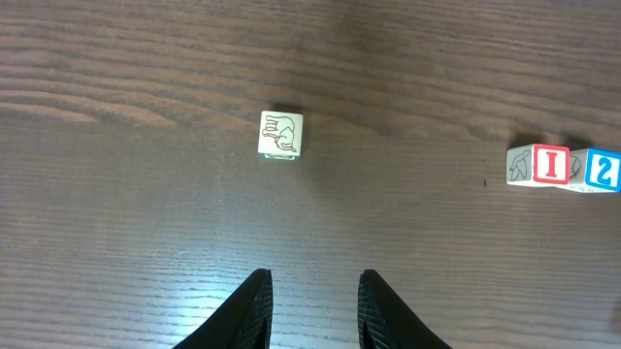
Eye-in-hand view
If each half of the frame held a separate inventory, which half's inventory, right or left, would contain the cube @ column 594, row 163?

right

Which direction, left or right as seen in the image, should the block @ column 281, row 124 be nudged to get it farther from the cube @ column 594, row 163?

left

